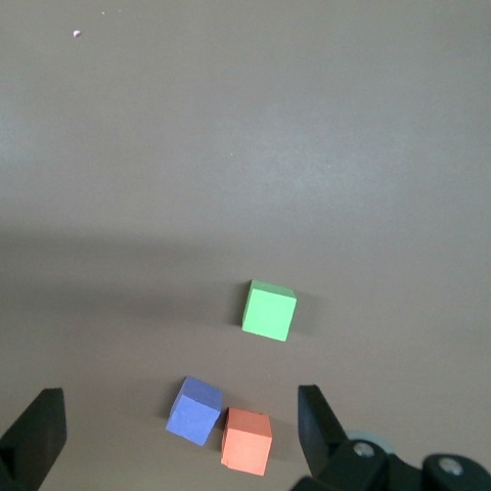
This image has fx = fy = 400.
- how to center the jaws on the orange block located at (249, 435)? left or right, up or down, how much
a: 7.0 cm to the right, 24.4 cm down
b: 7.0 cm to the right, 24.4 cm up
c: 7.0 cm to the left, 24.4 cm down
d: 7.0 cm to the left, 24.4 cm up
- a
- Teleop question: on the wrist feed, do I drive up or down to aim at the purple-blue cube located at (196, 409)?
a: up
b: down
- b
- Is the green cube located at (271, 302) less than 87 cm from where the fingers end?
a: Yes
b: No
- a
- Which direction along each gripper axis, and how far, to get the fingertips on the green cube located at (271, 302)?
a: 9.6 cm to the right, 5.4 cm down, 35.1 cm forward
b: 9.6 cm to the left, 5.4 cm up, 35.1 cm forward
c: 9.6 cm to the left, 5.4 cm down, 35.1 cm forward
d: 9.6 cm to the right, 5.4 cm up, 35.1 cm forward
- a
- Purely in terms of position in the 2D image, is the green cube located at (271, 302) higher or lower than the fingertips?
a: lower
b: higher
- b
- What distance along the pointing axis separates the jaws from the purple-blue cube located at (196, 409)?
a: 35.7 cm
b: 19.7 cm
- a
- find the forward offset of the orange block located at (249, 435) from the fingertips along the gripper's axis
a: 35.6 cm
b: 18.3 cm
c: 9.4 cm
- a
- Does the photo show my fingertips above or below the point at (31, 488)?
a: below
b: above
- b
